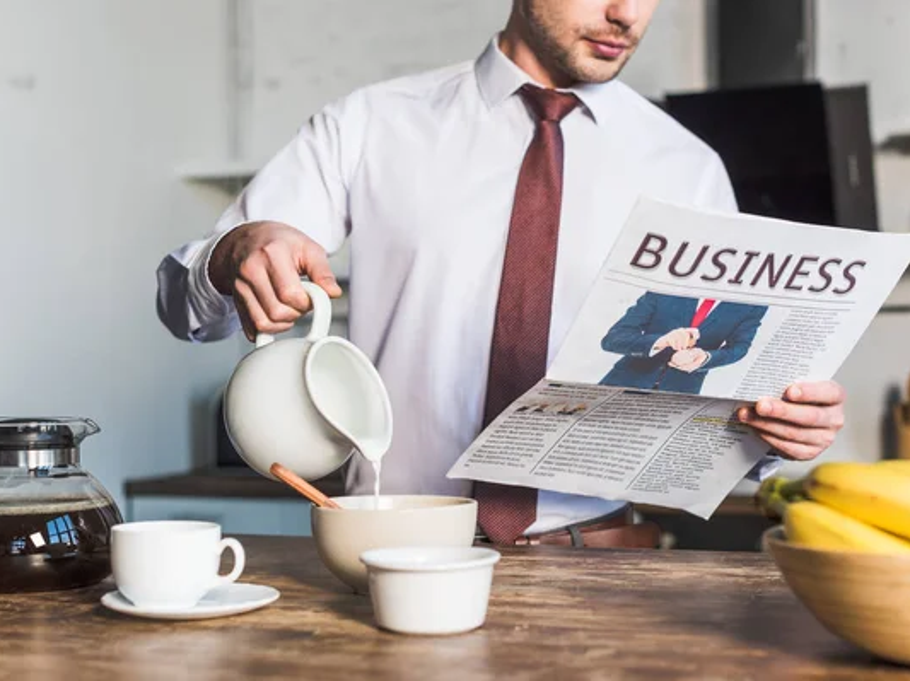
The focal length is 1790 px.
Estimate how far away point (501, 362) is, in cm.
212.9
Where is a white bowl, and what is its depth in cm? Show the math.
Position in the image: (386, 529)
Edges: (315, 543), (477, 512)
Apparent size = sqrt((477 - 315)**2 + (543 - 512)**2) = 165 px
Actual size ~ 13.9 cm
Distance = focal length * actual size / apparent size = 1790 * 13.9 / 165 = 150.8 cm
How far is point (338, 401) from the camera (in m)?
1.604
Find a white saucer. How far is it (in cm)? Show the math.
Position in the image: (204, 606)
Edges: (103, 605), (279, 596)
Apparent size = sqrt((279 - 103)**2 + (605 - 596)**2) = 176 px
Actual size ~ 14.7 cm
Distance = focal length * actual size / apparent size = 1790 * 14.7 / 176 = 149.5 cm
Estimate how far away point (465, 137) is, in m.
2.299
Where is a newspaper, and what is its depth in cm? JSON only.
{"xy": [687, 355], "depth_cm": 165.8}
